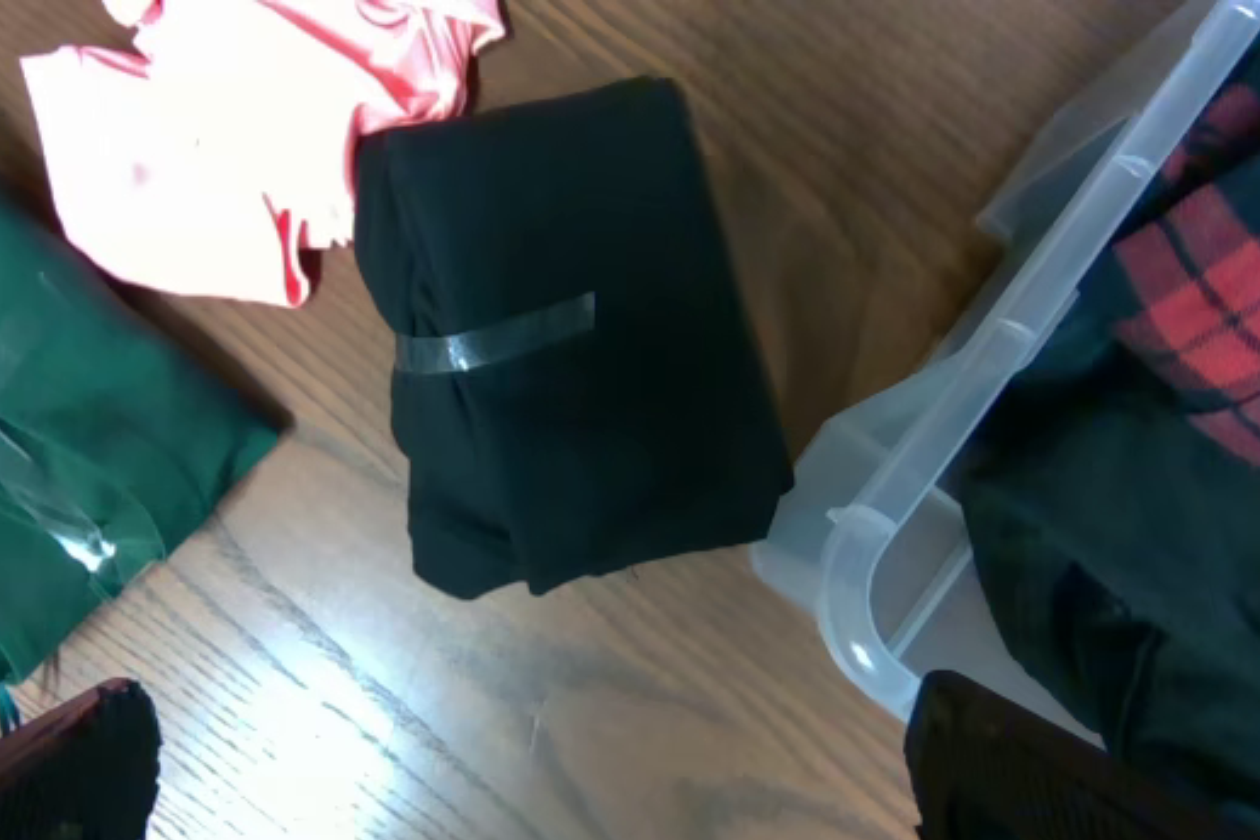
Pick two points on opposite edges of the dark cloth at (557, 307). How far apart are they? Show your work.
Actual span ≈ 16.4 cm
Endpoints: (515, 107), (613, 568)
Span in pixels = √((613 − 515)² + (568 − 107)²) = 471 px
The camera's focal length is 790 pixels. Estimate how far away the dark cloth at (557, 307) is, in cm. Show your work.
Depth = focal length × actual span ÷ span in pixels = 790 × 16.4 ÷ 471 = 27.5 cm
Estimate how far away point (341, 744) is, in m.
0.305
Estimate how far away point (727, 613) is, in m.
0.311
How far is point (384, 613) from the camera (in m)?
0.308
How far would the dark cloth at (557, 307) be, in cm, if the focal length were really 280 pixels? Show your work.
Depth = focal length × actual span ÷ span in pixels = 280 × 16.4 ÷ 471 = 9.7 cm
